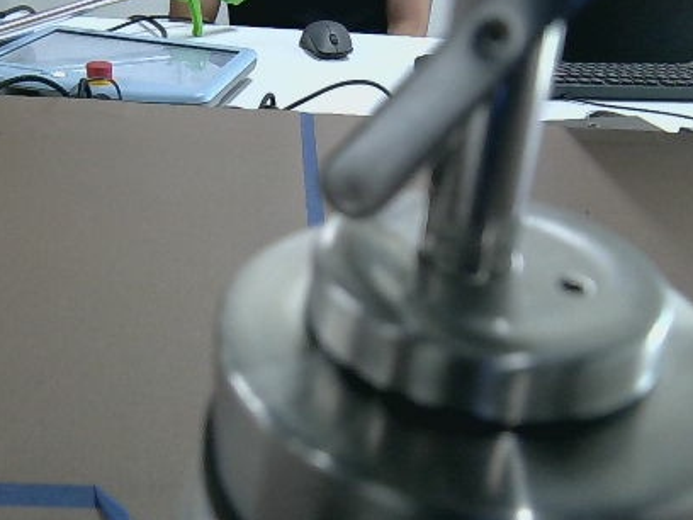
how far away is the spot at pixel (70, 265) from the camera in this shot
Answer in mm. 389
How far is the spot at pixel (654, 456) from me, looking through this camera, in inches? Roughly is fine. 3
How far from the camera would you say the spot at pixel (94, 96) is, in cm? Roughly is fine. 80
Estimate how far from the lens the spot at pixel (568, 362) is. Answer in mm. 70
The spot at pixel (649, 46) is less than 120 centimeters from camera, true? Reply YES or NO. YES.
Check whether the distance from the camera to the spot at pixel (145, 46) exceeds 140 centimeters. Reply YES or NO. NO.
